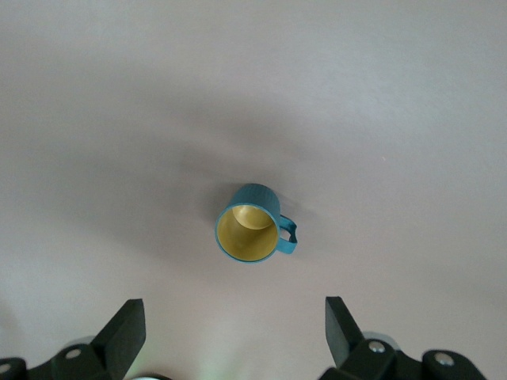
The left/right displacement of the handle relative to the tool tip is 0.052m right.
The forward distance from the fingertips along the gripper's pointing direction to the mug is 0.302m.
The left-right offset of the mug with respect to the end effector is 0.004m right.
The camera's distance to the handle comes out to 0.385m.
